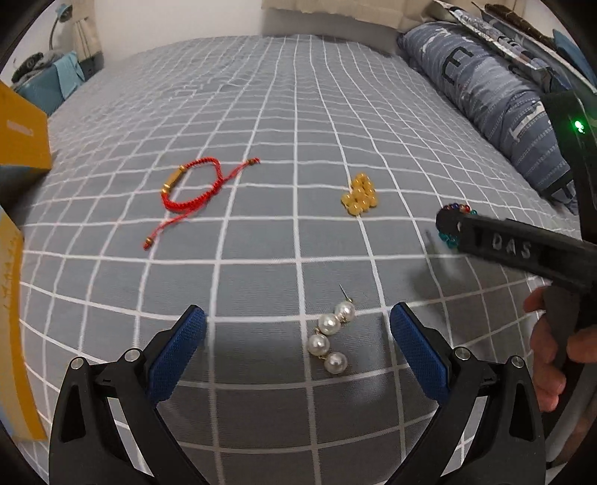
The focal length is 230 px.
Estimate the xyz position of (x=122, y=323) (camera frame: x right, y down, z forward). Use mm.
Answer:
(-109, 49, 106)

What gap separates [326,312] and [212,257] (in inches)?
3.08

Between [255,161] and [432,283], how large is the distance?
0.184 meters

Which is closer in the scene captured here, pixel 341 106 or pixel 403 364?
pixel 403 364

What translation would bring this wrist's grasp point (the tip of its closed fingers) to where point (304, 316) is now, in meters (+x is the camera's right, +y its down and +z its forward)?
(0.004, 0.005, -0.007)

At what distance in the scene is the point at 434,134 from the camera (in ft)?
1.070

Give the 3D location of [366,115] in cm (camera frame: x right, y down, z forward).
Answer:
(11.8, -22.0, 33.1)

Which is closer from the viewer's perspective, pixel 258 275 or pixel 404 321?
pixel 404 321

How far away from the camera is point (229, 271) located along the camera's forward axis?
135 millimetres

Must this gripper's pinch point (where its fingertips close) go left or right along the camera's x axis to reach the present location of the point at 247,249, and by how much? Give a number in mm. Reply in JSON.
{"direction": "left", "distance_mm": 32}

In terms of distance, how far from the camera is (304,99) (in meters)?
0.344

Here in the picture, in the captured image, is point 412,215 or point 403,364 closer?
point 403,364

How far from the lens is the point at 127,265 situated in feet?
0.421

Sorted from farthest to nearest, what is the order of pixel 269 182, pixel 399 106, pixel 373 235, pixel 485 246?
pixel 399 106 → pixel 269 182 → pixel 373 235 → pixel 485 246

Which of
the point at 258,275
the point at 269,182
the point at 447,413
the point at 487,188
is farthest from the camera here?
the point at 487,188

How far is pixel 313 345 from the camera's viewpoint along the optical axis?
0.361 ft

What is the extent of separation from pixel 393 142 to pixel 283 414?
31.8 centimetres

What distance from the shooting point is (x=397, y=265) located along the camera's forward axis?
15.0 cm

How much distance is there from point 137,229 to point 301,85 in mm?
423

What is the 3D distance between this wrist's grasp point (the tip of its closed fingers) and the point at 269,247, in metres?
0.042

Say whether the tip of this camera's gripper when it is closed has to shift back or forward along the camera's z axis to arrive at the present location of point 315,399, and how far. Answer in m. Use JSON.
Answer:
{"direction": "back", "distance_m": 0.032}

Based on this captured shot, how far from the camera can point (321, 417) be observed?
0.093 m

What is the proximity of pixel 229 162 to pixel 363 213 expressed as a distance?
13.3cm

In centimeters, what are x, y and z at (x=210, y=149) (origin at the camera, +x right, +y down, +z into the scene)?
(-9.3, -10.3, 22.0)

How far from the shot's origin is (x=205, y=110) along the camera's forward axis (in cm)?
29.0

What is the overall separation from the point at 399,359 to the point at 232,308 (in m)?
0.101

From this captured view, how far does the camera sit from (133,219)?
0.502ft
